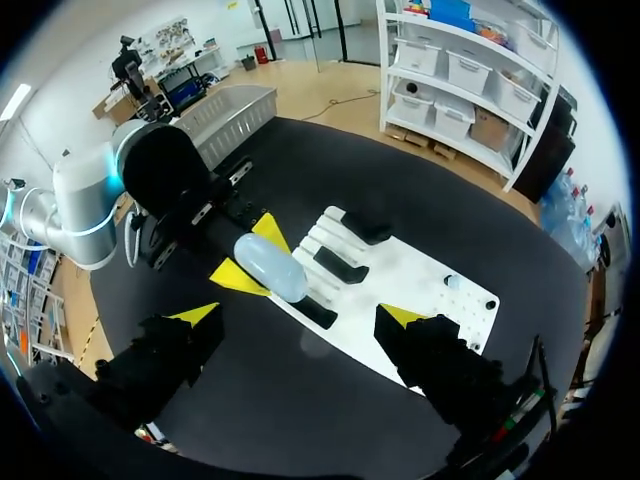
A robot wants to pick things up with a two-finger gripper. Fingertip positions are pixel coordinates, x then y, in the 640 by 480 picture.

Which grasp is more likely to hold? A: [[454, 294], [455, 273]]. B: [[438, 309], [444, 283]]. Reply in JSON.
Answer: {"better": "A", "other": "finger_hits_object"}

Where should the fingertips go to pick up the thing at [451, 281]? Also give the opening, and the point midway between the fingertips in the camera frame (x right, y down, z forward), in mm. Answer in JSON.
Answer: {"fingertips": [[449, 295], [454, 271]], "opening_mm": 35, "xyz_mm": [184, 64, 217]}

